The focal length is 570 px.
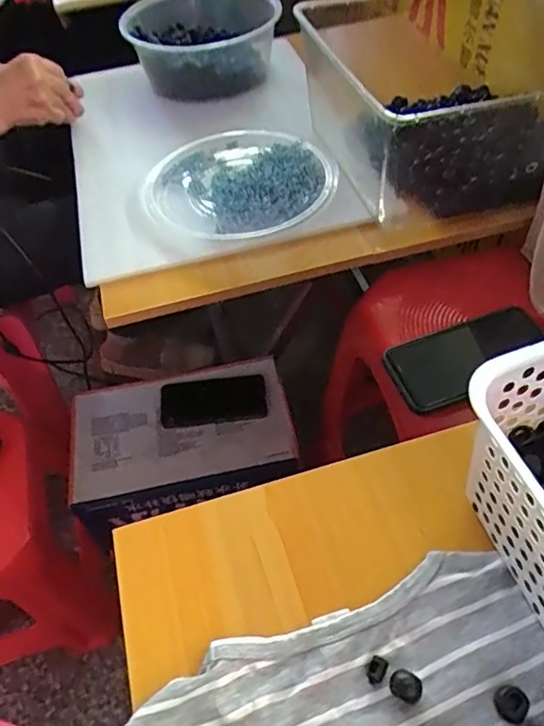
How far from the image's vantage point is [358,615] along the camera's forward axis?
0.348m

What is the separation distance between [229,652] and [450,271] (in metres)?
0.495

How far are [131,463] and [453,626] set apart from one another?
1.940 feet

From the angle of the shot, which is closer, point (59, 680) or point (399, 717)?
point (399, 717)

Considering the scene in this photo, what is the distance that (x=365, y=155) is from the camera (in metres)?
0.717

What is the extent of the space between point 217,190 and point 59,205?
0.830 feet

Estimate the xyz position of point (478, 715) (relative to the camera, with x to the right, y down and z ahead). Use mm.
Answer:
(113, 193, 311)

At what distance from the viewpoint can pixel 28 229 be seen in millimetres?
834

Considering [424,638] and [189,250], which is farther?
[189,250]

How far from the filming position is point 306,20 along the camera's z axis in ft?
2.198

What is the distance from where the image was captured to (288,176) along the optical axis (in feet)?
2.249

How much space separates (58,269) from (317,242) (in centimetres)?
52.5

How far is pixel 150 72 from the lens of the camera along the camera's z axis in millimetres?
840

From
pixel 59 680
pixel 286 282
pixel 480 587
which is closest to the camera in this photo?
pixel 480 587

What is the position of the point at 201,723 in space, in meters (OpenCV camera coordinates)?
(-0.040, 0.202, 0.318)

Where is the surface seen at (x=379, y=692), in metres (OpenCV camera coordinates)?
(0.062, 0.188, 0.324)

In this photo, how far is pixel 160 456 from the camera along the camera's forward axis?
33.08 inches

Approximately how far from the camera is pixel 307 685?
0.327 meters

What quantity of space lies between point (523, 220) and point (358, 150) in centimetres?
22.1

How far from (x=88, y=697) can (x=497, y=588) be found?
27.94 inches

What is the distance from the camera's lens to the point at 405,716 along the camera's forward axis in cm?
31.4

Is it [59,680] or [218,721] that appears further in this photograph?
[59,680]

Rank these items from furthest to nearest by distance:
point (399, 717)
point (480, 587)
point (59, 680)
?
point (59, 680) → point (480, 587) → point (399, 717)
